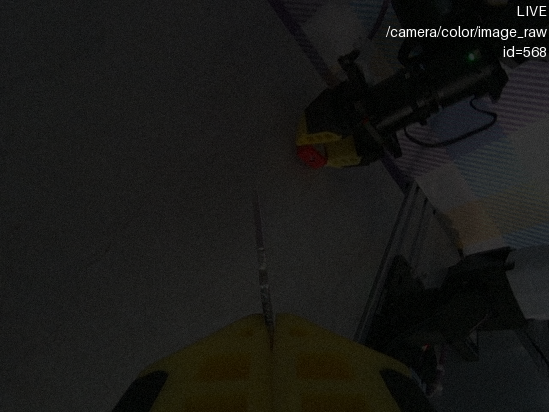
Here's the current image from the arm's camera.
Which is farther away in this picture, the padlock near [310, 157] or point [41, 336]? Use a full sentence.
For the padlock near [310, 157] versus point [41, 336], the deeper object is the padlock near [310, 157].
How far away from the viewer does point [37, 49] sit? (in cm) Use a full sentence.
Seen from the camera, point [37, 49] lies at a depth of 25.4 cm.
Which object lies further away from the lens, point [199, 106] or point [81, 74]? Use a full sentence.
Between point [199, 106] and point [81, 74], the greater distance from the camera belongs to point [199, 106].
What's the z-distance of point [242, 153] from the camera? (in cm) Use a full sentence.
In camera coordinates, point [242, 153] has a depth of 35.9 cm.
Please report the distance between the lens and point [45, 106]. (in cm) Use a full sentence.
Looking through the camera, point [45, 106] is about 24.2 cm away.
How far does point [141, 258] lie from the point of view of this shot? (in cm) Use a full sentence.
From the lens, point [141, 258] is about 24.7 cm away.
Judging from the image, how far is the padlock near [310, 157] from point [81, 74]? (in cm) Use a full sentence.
The actual distance between the padlock near [310, 157] and point [81, 74] is close to 25.1 cm.
